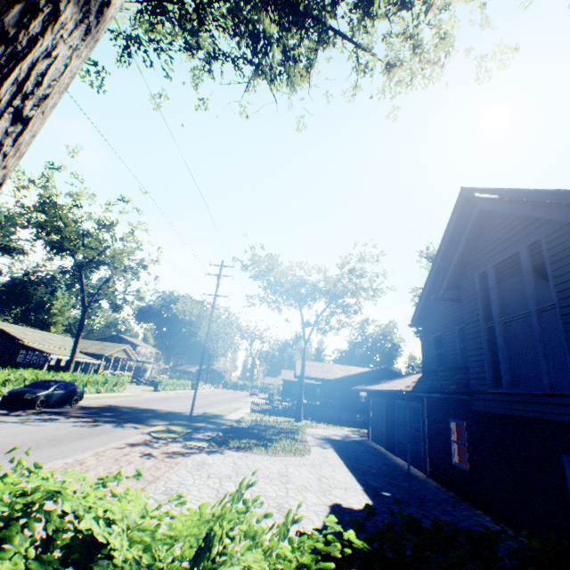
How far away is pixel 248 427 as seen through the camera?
63.3 ft

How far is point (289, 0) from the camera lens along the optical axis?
838cm

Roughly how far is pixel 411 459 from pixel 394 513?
1555 cm

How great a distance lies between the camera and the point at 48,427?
1282cm

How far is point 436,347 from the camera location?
43.7 feet

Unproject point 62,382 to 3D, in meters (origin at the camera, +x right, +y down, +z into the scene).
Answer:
(-14.69, 6.45, 18.84)

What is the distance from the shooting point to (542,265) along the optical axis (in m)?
14.9

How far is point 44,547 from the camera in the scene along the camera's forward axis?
1604 millimetres

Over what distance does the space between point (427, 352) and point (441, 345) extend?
105 cm

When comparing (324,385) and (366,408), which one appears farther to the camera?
(324,385)

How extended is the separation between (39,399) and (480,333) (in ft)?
74.3

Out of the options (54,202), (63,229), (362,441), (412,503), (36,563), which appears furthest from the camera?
(63,229)

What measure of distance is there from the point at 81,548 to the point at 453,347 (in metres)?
12.9

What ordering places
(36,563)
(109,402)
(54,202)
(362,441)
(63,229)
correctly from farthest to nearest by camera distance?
(63,229) → (54,202) → (109,402) → (362,441) → (36,563)

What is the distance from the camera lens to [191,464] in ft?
33.4

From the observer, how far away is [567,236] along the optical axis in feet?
19.5

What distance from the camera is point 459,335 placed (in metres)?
11.5

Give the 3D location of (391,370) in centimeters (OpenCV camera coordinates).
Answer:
(1304, 1053, 3491)

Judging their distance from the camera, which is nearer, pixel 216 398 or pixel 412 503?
pixel 412 503

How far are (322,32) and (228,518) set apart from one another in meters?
10.9

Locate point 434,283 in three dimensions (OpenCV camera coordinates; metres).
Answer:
(7.16, -0.06, 13.69)

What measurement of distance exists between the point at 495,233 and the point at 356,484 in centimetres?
951

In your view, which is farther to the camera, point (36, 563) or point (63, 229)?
point (63, 229)
